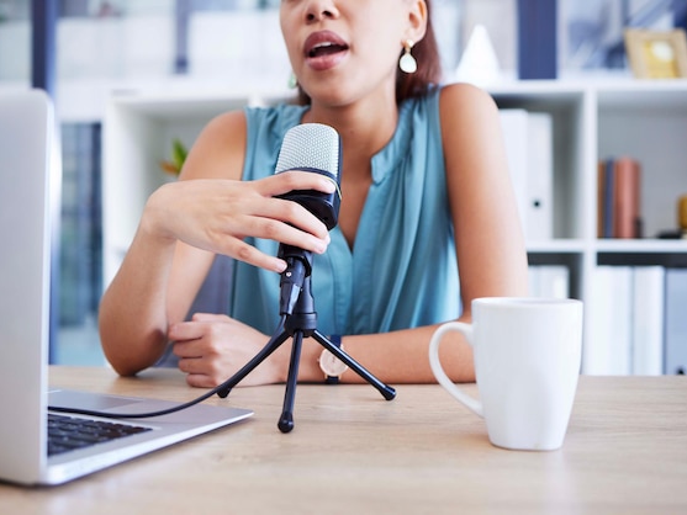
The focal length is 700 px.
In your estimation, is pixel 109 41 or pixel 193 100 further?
pixel 109 41

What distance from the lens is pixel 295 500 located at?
0.45m

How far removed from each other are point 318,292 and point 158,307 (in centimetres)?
35

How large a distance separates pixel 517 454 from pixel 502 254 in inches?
23.2

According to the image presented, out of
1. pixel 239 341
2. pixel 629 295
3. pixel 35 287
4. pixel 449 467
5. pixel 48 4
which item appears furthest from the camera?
pixel 48 4

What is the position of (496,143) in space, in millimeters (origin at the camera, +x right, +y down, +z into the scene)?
(281, -210, 1280)

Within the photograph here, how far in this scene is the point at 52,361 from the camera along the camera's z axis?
290 centimetres

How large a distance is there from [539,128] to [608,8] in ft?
3.15

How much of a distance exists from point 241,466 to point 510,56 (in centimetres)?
264

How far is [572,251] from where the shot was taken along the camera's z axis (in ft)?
7.16

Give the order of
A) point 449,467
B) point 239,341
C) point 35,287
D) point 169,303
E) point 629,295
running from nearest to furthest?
point 35,287 → point 449,467 → point 239,341 → point 169,303 → point 629,295

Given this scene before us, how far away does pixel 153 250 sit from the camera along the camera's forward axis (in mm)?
981

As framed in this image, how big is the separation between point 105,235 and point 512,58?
1.74 metres

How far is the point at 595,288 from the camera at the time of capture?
6.83 feet

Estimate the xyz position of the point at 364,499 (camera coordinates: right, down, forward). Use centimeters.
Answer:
(1, 16, 45)

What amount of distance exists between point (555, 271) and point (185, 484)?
1868 mm

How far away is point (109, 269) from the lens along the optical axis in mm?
2287

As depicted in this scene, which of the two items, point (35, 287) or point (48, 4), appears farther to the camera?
point (48, 4)

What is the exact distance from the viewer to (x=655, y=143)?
2417mm

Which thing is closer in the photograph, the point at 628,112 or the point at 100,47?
the point at 628,112

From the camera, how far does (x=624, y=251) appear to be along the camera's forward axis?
2.34 metres

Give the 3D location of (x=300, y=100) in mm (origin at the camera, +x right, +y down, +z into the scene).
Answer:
(-102, -370, 1636)

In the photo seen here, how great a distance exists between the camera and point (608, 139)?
2.45 m
